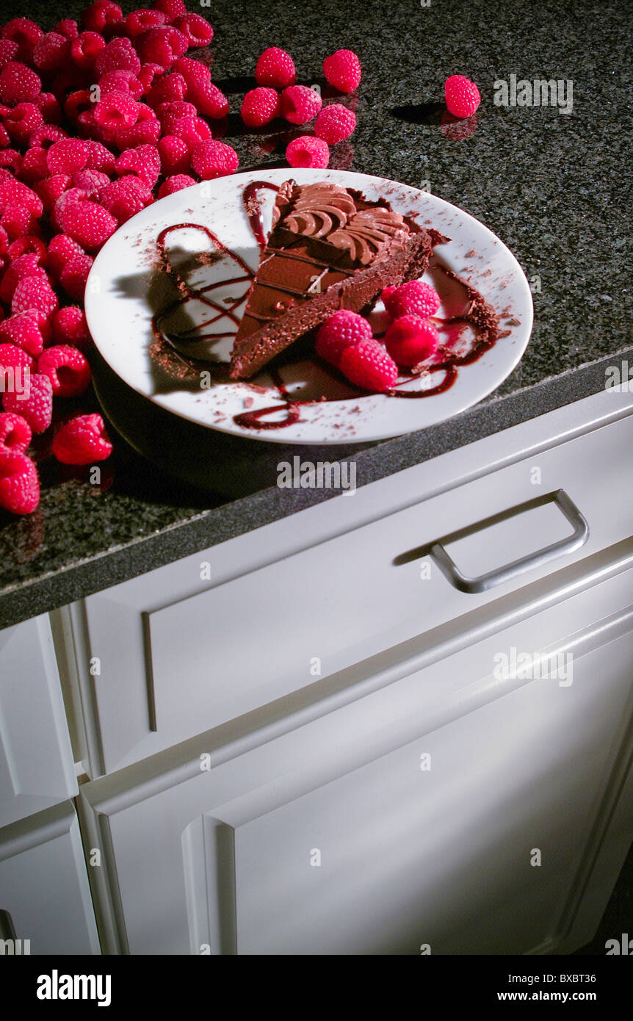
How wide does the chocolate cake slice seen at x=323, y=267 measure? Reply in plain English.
About 6.1 cm, judging by the image.
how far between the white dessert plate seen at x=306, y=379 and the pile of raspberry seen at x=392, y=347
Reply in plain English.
Just about 3.9 cm.
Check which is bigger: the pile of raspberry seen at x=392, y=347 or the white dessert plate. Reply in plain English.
The white dessert plate is bigger.
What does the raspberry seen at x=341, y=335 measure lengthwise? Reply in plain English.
Roughly 2.5 cm at its longest.
